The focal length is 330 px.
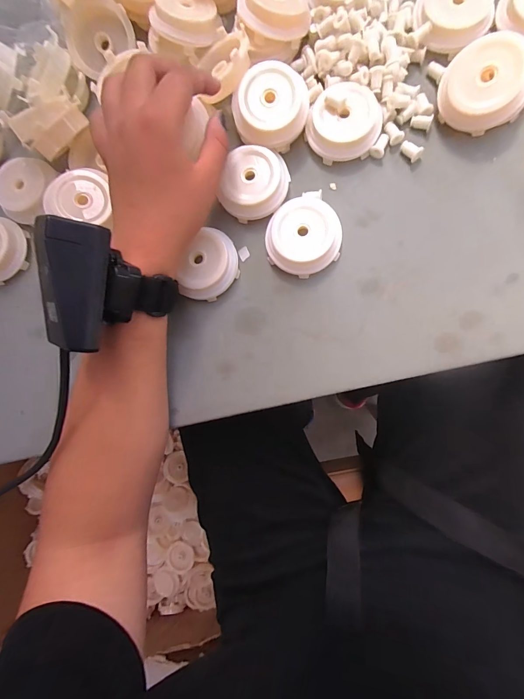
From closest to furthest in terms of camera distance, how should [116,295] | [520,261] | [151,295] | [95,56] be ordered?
[116,295], [151,295], [520,261], [95,56]

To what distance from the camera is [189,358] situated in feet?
0.892

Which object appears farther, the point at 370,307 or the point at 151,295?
the point at 370,307

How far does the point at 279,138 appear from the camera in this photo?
0.256 m

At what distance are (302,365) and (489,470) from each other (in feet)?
0.710

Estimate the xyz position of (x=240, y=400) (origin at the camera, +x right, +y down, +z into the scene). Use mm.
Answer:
(-17, 42, 267)

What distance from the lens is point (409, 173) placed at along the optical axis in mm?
259

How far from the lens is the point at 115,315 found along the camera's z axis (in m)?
0.194

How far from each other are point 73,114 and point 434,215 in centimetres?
30.3

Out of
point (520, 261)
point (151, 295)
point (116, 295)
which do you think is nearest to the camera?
point (116, 295)

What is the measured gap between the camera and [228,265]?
260mm

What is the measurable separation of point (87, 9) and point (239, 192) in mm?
211

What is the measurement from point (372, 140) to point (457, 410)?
25.7 centimetres

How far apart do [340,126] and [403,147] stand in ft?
0.170

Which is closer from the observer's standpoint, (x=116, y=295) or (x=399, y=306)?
(x=116, y=295)

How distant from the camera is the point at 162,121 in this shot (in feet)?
0.630

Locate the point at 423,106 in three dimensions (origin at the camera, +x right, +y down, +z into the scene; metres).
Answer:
(0.125, -0.188, 0.253)

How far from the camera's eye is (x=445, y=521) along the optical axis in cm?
30.8

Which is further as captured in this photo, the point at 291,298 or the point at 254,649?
the point at 254,649

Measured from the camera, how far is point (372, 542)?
31.3 centimetres

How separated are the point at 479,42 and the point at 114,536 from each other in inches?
16.92

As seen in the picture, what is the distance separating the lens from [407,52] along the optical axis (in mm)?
252

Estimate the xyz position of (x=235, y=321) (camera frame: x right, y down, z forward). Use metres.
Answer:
(-0.022, -0.023, 0.271)
